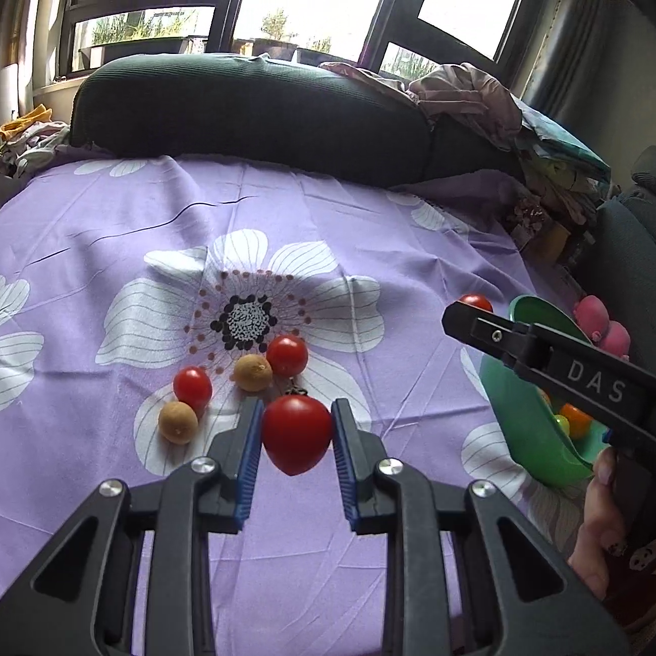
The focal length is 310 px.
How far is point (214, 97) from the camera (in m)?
0.416
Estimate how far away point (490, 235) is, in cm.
46.6
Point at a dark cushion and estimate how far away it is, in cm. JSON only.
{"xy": [143, 105], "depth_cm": 39.6}
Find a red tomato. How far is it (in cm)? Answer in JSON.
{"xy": [297, 427], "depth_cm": 10.2}
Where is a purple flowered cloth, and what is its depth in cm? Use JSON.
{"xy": [115, 274], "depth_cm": 22.5}
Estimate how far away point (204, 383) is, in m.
0.189
